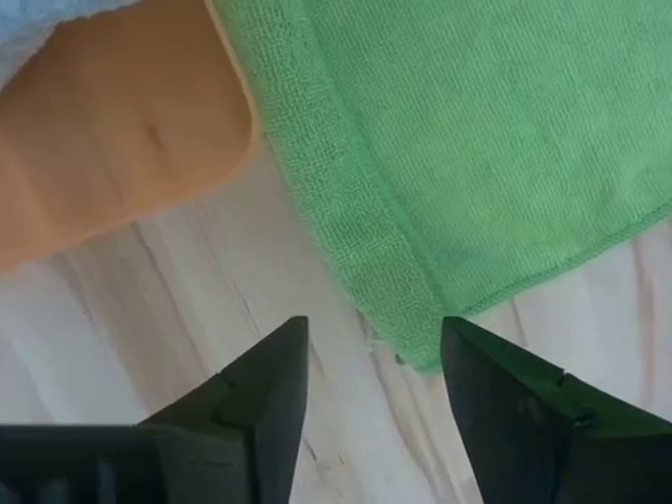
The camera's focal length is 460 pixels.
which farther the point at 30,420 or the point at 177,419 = point at 30,420
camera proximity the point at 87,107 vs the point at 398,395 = point at 87,107
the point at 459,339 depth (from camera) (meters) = 0.09
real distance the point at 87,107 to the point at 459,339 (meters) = 0.17
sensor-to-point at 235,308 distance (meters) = 0.21
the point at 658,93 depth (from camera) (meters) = 0.19
